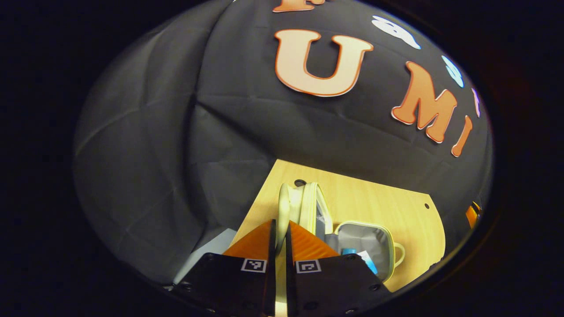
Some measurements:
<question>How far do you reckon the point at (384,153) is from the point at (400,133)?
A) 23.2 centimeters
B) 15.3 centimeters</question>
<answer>B</answer>
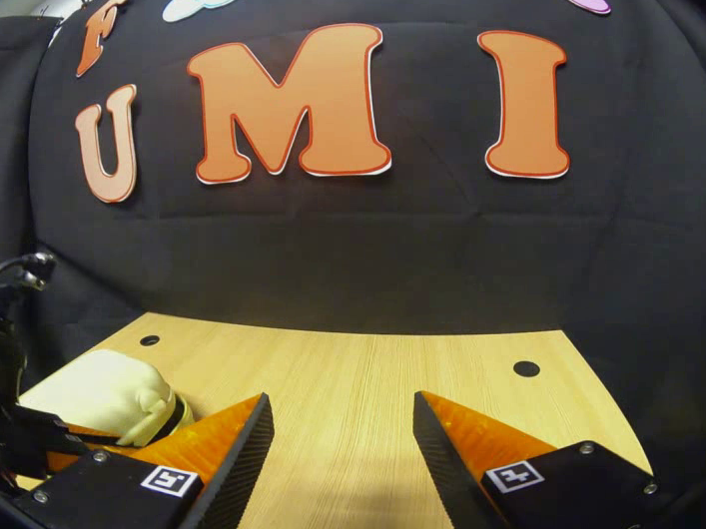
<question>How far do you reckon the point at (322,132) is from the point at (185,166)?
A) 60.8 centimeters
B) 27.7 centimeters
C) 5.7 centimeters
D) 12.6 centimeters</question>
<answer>B</answer>
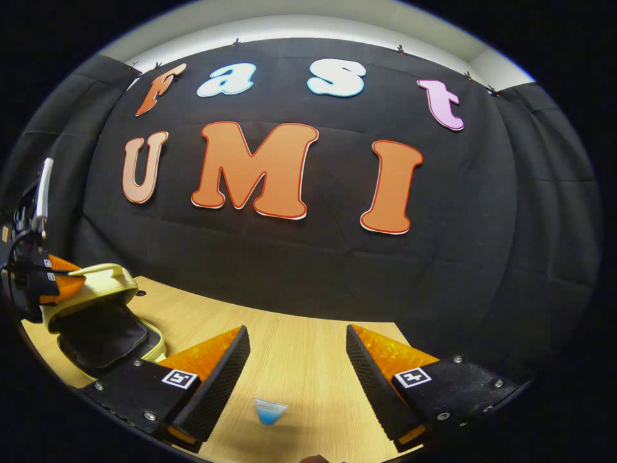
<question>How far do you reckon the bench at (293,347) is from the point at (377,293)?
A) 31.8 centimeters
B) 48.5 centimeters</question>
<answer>A</answer>
